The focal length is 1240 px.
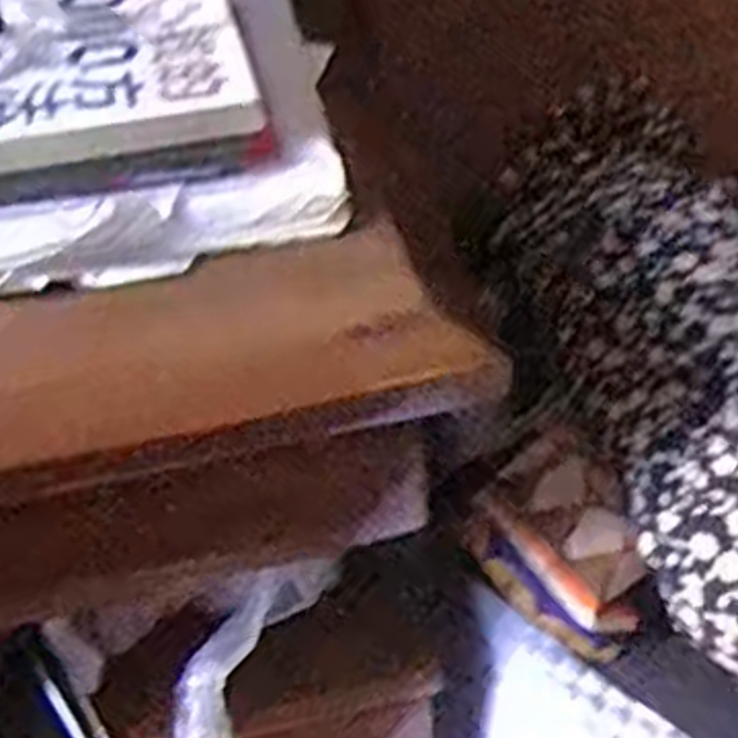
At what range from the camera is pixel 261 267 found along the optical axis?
1.622ft

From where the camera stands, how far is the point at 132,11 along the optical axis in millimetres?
578

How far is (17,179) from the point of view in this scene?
513 millimetres

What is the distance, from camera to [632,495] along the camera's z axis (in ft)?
1.777

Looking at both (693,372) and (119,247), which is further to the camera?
(693,372)

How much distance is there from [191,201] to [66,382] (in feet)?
0.316

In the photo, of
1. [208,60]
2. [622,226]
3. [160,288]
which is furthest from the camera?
[622,226]

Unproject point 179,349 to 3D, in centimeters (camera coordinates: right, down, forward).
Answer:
(-7.0, -0.7, 47.2)

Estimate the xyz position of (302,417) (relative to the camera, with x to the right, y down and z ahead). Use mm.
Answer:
(-24, 18, 462)

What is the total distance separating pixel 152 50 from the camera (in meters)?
0.551

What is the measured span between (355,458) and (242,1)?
256 millimetres

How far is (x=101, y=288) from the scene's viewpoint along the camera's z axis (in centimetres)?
49.0

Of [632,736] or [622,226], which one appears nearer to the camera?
[632,736]

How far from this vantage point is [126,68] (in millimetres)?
539

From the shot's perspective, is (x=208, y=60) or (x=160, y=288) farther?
(x=208, y=60)

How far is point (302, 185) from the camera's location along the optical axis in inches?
20.28

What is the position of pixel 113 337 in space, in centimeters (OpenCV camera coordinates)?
(-9.5, -1.2, 47.7)

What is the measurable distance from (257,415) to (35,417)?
0.251ft

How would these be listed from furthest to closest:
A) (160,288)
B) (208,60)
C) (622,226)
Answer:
(622,226) > (208,60) > (160,288)

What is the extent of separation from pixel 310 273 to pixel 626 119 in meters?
0.358

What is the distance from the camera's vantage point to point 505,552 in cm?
54.8

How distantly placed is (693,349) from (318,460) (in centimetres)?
18.9

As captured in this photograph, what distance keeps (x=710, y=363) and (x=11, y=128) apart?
1.027ft
